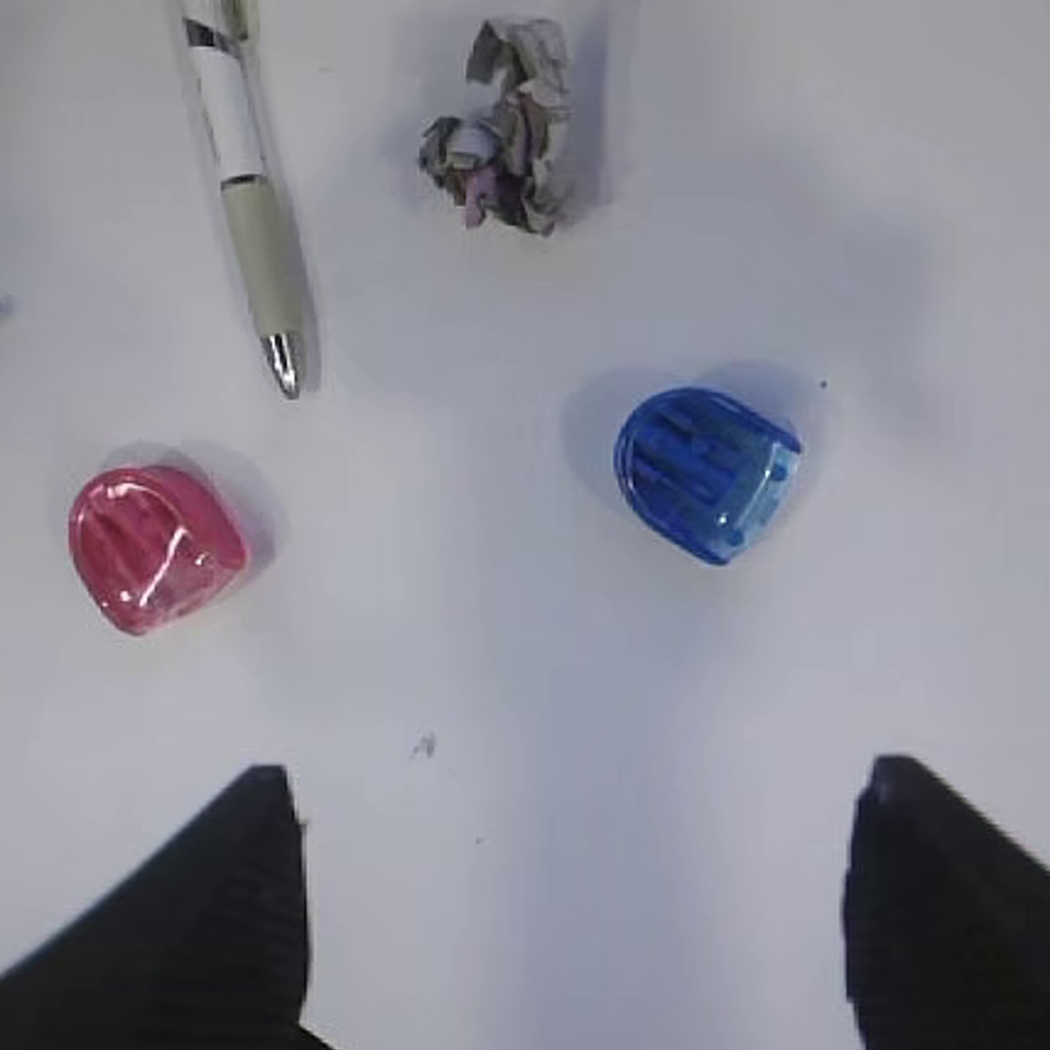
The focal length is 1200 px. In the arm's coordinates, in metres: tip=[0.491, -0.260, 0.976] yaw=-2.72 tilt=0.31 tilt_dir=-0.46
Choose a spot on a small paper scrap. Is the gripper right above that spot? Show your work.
Small paper scrap: pixel (489, 158)
Spot straight below the gripper: (694, 518)
Error right in the image: about -0.049 m
Error up in the image: about 0.082 m
Image right, in the arm's axes = (cos(yaw), sin(yaw)) = (cos(-2.72), sin(-2.72)) = (-0.912, -0.409)
Image up, in the arm's axes = (-sin(yaw), cos(yaw)) = (0.409, -0.912)
Move = error right * image right + error up * image up = -0.049 * (-0.912, -0.409) + 0.082 * (0.409, -0.912) = (0.078, -0.055) m
Goal = tip + move = (0.491, -0.260) + (0.078, -0.055) = (0.569, -0.315) m
Distance to move = sqrt(0.078^2 + (-0.055)^2) = 0.095 m
Lined up (within 0.02 m)? 0.095 >= 0.02, so no
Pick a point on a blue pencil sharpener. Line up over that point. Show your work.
Blue pencil sharpener: pixel (702, 464)
Spot straight below the gripper: (694, 518)
Error right in the image: about 0.002 m
Error up in the image: about 0.012 m
Image right, in the arm's axes = (cos(yaw), sin(yaw)) = (cos(-2.72), sin(-2.72)) = (-0.912, -0.409)
Image up, in the arm's axes = (-sin(yaw), cos(yaw)) = (0.409, -0.912)
Move = error right * image right + error up * image up = 0.002 * (-0.912, -0.409) + 0.012 * (0.409, -0.912) = (0.003, -0.012) m
Goal = tip + move = (0.491, -0.260) + (0.003, -0.012) = (0.494, -0.272) m
Distance to move = sqrt(0.003^2 + (-0.012)^2) = 0.012 m
Lined up before the move (within 0.02 m)? 0.012 < 0.02, so yes
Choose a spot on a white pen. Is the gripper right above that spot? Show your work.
White pen: pixel (266, 251)
Spot straight below the gripper: (694, 518)
Error right in the image: about -0.108 m
Error up in the image: about 0.062 m
Image right, in the arm's axes = (cos(yaw), sin(yaw)) = (cos(-2.72), sin(-2.72)) = (-0.912, -0.409)
Image up, in the arm's axes = (-sin(yaw), cos(yaw)) = (0.409, -0.912)
Move = error right * image right + error up * image up = -0.108 * (-0.912, -0.409) + 0.062 * (0.409, -0.912) = (0.124, -0.012) m
Goal = tip + move = (0.491, -0.260) + (0.124, -0.012) = (0.615, -0.272) m
Distance to move = sqrt(0.124^2 + (-0.012)^2) = 0.125 m
Lined up (within 0.02 m)? 0.125 >= 0.02, so no
